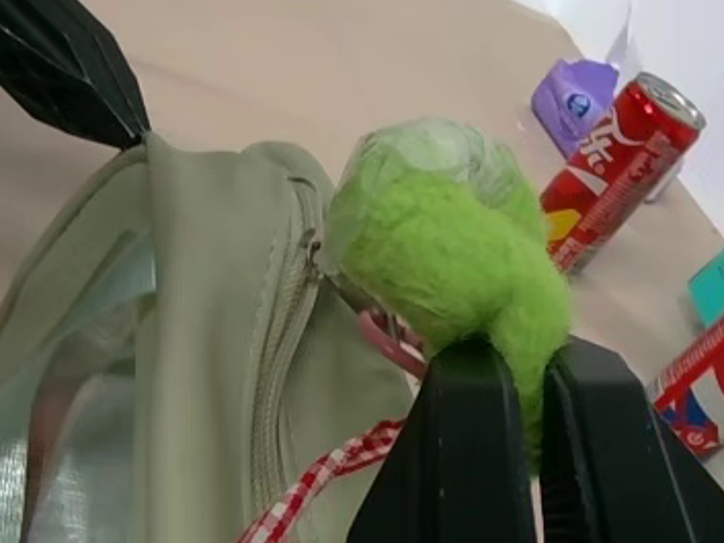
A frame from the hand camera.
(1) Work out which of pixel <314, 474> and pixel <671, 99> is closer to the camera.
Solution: Pixel <314, 474>
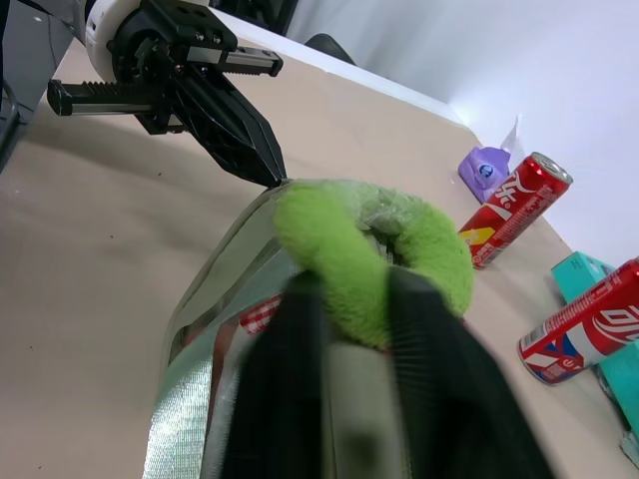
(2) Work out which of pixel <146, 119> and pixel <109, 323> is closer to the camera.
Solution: Pixel <146, 119>
